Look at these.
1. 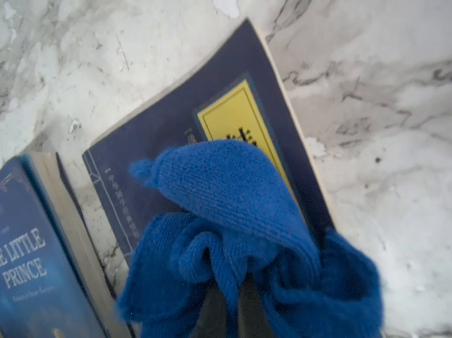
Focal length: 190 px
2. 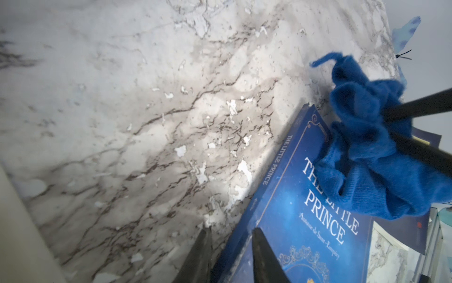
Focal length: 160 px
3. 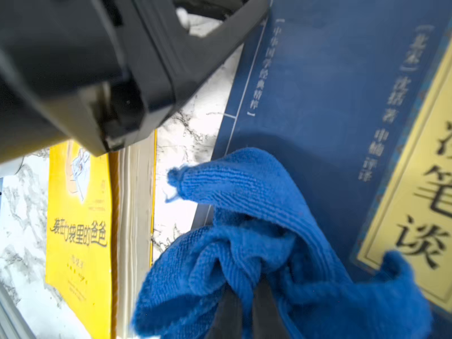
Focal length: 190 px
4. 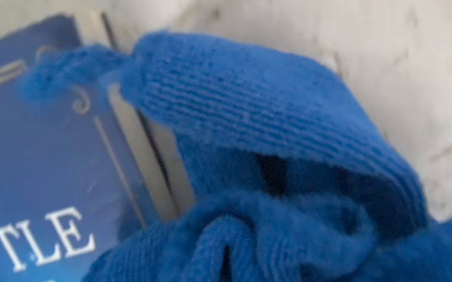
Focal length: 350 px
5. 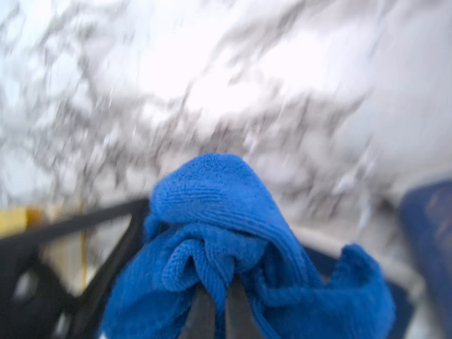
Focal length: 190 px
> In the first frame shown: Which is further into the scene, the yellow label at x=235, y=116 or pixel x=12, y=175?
pixel x=12, y=175
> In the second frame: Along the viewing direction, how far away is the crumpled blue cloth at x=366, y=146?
12.2 centimeters
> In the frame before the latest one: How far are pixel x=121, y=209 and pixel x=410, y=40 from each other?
9.0 centimeters
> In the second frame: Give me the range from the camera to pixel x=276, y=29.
14.9 centimeters
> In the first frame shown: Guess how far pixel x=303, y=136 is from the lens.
9.4 centimeters
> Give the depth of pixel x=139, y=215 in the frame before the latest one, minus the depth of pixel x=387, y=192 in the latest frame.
2.3 centimeters
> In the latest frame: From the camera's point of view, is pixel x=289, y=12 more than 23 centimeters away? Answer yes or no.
no
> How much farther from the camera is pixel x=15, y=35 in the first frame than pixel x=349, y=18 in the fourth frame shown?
4.9 centimeters
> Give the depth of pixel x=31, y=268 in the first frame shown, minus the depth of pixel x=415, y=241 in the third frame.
7.5 centimeters
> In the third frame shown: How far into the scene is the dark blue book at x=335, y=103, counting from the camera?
8.5 centimeters
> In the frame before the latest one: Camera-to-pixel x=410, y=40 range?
8.6 centimeters
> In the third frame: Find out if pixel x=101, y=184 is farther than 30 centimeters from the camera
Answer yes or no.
no
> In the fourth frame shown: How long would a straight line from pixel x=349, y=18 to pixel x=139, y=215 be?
7.7 centimeters
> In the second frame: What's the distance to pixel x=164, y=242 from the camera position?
8.2 centimeters
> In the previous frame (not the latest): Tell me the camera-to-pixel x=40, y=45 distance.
9.8 centimeters
